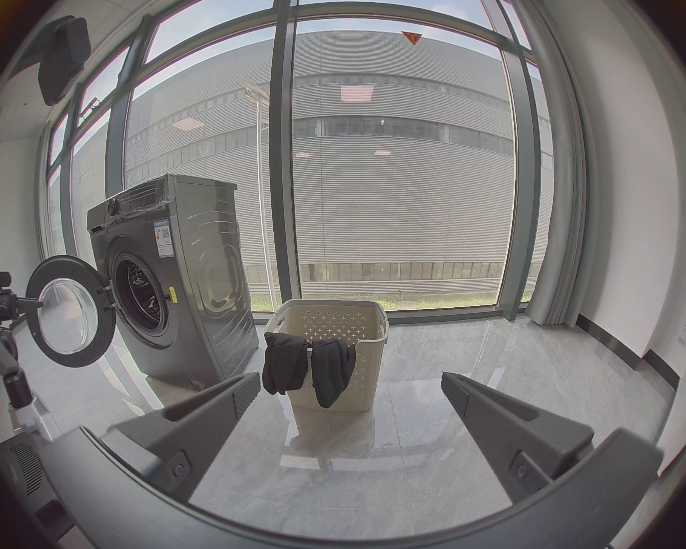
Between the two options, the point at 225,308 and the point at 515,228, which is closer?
the point at 225,308

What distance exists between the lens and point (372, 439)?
52.7cm

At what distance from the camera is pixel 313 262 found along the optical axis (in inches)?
45.28

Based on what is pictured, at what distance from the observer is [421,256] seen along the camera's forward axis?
112.7 cm

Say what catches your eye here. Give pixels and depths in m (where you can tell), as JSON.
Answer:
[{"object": "basket", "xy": [336, 326], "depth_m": 0.786}, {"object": "curtain", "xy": [562, 212]}]

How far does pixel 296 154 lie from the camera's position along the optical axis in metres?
0.939

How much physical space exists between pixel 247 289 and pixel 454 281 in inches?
48.43

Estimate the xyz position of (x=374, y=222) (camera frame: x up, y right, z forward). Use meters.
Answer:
(0.289, 0.177, 1.065)

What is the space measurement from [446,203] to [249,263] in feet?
4.032

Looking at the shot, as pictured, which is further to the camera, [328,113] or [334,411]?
[328,113]

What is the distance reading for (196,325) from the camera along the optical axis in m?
0.540

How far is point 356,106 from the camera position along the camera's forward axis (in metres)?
0.835

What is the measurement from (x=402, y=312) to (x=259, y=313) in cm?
95.5

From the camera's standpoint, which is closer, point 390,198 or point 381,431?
point 381,431

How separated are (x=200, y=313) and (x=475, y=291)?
153.8cm

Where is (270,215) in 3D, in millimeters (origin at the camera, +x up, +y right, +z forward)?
(332, -409, 1051)

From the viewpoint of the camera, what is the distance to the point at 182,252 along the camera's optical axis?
1.586 feet

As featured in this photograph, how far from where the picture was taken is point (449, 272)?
1.160 m
